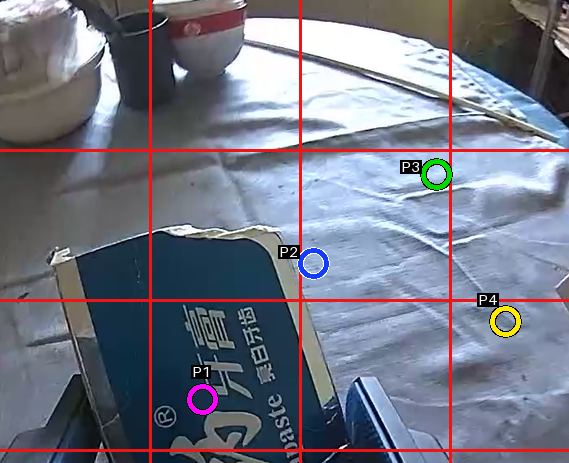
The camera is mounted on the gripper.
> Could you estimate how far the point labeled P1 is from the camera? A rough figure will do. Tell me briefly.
Roughly 10 cm.
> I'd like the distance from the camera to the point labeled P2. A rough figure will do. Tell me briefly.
Depth: 41 cm.
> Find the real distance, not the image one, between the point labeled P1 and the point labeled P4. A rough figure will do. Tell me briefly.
approx 33 cm
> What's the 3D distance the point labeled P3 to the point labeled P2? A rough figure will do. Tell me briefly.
~18 cm
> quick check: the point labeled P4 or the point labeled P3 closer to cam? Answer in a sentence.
The nearer one is the point labeled P4.
